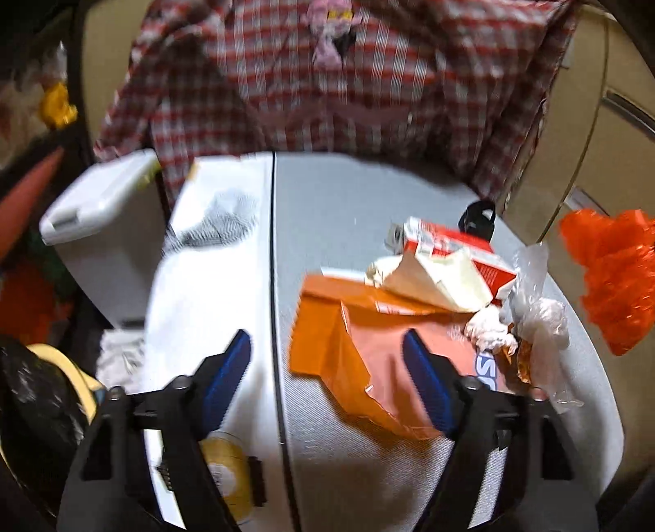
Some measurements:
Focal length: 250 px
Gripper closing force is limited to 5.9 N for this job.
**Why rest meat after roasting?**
Resting lets the juices settle back through the meat, so less runs out when it is cut.

**Distance of the flat orange wrapper seen at (348,340) from the lens?**
0.125m

**If I'm looking through this camera, how far away is the spot seen at (477,217)?**
0.313m

**Straight-line distance, the plaid shirt seen at (327,102) to the grey table seen at (348,197)?**
0.204m

**Determine whether point (522,355) or the grey table seen at (348,197) is closer to the camera.**
Point (522,355)

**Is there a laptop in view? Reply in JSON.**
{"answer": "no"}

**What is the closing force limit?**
5.9 N

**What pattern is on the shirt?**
The shirt has a red, white and dark plaid pattern.

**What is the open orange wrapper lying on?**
The open orange wrapper is lying on the grey surface.

